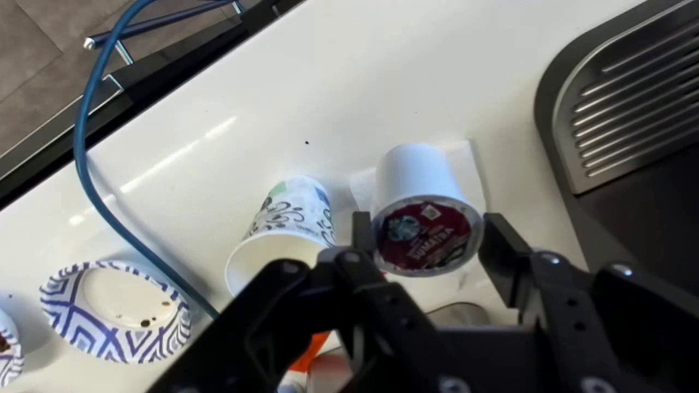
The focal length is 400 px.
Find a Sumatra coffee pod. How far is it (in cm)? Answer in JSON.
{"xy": [428, 222], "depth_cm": 16.2}
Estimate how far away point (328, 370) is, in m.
0.480
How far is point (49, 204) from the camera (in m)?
0.401
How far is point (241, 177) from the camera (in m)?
0.388
